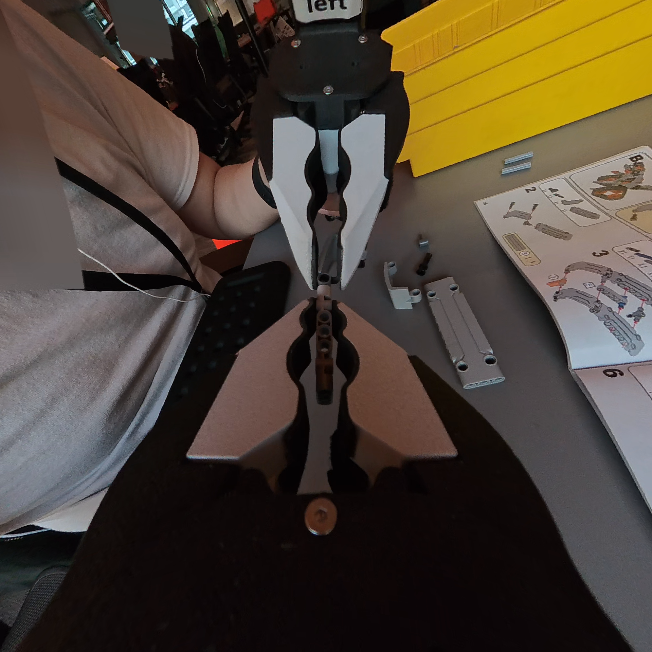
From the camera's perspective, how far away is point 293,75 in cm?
16.0

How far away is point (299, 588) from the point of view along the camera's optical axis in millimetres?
42

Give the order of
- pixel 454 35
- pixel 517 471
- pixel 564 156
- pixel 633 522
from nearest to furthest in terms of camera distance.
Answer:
pixel 517 471
pixel 633 522
pixel 564 156
pixel 454 35

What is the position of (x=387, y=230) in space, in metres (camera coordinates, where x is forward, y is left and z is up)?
(0.289, -0.065, 0.101)

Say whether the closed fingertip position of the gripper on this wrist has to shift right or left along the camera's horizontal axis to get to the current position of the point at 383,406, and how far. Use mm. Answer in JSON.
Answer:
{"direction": "right", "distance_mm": 18}

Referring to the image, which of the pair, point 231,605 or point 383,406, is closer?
point 231,605

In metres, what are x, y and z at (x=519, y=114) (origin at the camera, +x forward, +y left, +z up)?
(0.265, -0.187, 0.204)

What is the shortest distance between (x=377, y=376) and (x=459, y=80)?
299 mm

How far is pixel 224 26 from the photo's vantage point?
3.252 meters

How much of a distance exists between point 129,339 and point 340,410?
0.252 m

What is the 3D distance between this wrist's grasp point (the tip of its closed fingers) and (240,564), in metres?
0.121

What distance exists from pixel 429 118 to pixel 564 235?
6.73 inches

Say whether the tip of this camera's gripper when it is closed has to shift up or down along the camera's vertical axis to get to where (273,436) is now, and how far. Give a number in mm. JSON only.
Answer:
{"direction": "down", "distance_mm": 41}

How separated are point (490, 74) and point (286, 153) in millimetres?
223

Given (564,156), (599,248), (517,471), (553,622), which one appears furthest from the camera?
(564,156)

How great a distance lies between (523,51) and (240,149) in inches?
151.09

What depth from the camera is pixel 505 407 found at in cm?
15.7

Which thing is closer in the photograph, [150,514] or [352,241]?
[150,514]

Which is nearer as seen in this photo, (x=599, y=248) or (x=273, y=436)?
(x=273, y=436)

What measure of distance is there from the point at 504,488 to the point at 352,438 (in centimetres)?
3.4

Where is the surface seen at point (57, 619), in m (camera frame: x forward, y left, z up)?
(0.042, 0.041, -0.045)

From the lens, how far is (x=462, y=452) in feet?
0.213

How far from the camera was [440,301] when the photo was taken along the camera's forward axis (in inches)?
8.12

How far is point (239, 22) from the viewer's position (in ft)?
15.244

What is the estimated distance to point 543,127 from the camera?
0.898 feet

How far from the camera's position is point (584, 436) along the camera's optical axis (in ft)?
0.447

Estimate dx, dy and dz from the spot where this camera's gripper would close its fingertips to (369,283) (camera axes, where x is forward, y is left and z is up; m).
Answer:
(0.102, -0.043, 0.026)
